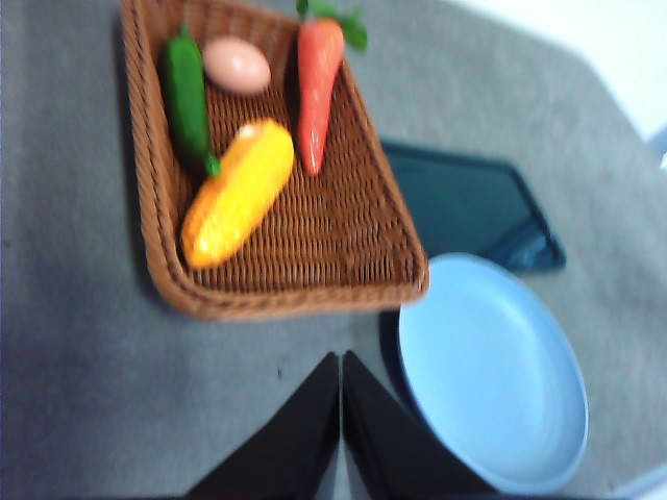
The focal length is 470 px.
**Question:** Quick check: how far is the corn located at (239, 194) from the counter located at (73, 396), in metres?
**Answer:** 0.149 metres

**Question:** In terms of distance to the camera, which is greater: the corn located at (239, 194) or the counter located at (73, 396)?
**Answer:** the corn

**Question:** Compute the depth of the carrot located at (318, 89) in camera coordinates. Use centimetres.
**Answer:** 41.3 centimetres

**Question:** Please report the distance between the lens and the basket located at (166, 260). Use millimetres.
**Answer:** 255 millimetres

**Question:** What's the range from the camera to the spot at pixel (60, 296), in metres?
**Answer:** 0.281 metres

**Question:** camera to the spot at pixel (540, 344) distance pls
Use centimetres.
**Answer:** 46.0 centimetres

